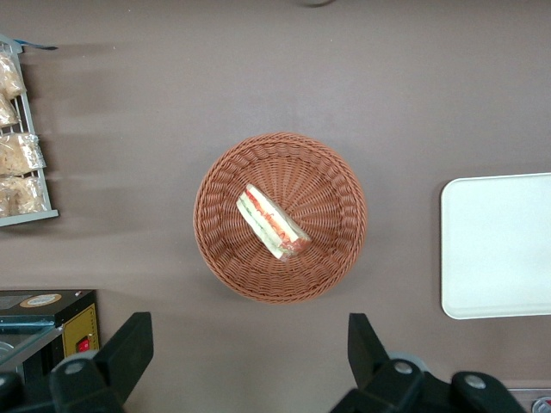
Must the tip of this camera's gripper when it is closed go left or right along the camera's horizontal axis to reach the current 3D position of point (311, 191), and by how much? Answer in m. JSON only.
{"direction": "right", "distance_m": 0.071}

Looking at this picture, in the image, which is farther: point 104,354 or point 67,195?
point 67,195

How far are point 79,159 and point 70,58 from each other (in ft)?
0.591

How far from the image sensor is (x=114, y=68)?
594mm

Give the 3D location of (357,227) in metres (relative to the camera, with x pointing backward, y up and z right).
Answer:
(-0.564, -0.028, 0.135)

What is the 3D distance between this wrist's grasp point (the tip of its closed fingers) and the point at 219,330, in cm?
52.8

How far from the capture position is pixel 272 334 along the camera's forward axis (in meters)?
0.647

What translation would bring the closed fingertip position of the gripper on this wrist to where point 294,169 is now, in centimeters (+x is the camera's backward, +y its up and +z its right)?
(-42.9, 12.5, 4.2)

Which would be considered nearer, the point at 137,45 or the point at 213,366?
the point at 137,45

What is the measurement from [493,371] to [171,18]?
0.888 m

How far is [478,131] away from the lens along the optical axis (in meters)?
0.590

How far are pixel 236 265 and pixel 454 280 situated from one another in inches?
16.06

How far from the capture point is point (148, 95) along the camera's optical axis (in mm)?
599

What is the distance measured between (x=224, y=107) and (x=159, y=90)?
12.0 cm

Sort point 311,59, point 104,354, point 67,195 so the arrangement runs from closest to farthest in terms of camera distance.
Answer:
point 104,354 < point 311,59 < point 67,195

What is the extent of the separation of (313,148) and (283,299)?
0.866 feet

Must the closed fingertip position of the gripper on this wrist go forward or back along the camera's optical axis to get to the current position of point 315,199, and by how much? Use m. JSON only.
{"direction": "forward", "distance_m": 0.435}

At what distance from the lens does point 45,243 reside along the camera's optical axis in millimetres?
638

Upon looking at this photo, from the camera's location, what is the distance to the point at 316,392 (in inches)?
25.92

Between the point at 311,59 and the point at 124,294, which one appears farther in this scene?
the point at 124,294

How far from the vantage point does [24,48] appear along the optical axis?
59.4 centimetres

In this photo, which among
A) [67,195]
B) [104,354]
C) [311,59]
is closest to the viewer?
[104,354]

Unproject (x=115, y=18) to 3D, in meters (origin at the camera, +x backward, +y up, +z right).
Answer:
(-0.584, 0.340, -0.286)

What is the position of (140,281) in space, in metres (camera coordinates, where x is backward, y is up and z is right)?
(-0.641, -0.137, -0.264)

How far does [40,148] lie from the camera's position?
24.21 inches

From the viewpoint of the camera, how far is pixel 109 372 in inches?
4.42

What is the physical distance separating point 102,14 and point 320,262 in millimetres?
586
